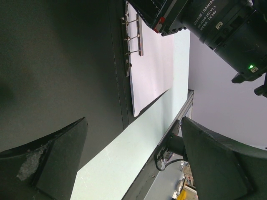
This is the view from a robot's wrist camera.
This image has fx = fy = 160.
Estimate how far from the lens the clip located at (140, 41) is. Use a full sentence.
The range from the camera to the clip located at (140, 41) is 12.7 inches.
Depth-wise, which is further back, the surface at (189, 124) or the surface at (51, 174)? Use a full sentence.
Measured from the camera, the farther of the surface at (189, 124) and the surface at (51, 174) is the surface at (189, 124).
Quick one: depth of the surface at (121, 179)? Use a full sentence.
The surface at (121, 179) sits 14.7 inches from the camera.
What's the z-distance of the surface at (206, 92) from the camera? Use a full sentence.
The camera sees the surface at (206, 92) at a depth of 30.0 inches.
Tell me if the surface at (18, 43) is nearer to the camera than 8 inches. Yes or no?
Yes.
